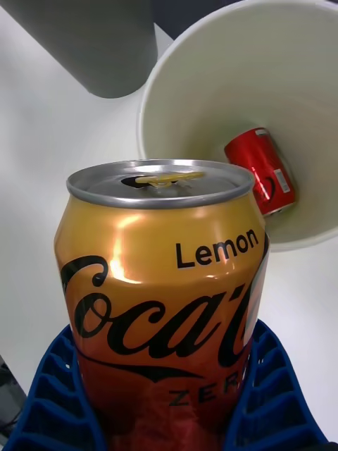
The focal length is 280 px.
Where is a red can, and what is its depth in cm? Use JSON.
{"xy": [262, 170], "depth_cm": 36.8}
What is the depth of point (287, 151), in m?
0.385
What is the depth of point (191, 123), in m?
0.338
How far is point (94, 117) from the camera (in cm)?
51.0
